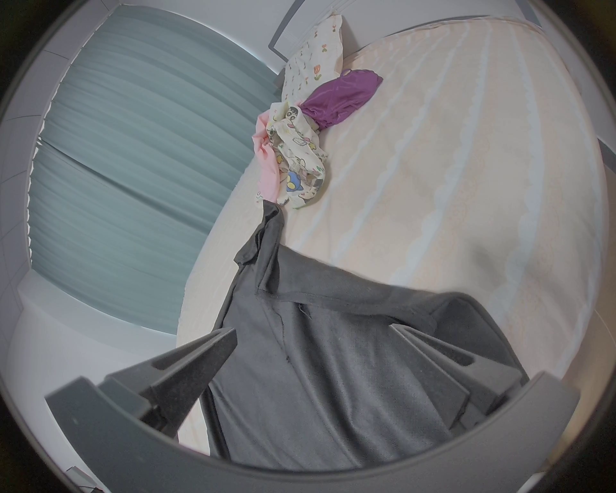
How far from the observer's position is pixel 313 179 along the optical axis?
24.3cm

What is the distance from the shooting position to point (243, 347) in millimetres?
249

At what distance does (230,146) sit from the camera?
1255 mm

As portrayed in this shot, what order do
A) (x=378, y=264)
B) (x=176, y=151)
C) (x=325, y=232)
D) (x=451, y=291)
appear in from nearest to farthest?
(x=451, y=291) < (x=378, y=264) < (x=325, y=232) < (x=176, y=151)

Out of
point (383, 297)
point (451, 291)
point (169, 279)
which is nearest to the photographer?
point (451, 291)

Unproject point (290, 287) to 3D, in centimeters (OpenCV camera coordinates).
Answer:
(-2.2, 5.4, 21.4)

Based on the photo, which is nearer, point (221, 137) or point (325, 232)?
point (325, 232)

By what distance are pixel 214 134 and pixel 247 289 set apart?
1497 millimetres

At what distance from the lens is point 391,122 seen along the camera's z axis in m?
0.203

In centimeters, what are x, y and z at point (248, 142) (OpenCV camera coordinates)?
(-53.4, -94.6, 130.5)

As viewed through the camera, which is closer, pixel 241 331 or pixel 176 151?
pixel 241 331

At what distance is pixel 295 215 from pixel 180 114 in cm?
159.0

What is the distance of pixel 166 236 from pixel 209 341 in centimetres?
182.5

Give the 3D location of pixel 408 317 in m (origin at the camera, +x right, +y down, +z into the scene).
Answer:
(0.075, 0.052, 0.106)

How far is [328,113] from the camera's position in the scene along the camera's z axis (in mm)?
316

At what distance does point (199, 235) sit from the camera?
1.476 meters

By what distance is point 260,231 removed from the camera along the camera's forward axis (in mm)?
318

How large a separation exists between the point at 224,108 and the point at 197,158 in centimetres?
49.1

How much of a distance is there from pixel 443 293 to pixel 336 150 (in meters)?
0.288

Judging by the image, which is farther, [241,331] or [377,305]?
[241,331]

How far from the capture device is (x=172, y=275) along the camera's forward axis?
1.517m

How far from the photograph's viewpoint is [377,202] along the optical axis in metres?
0.176

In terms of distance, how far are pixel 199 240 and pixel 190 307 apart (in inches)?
36.89
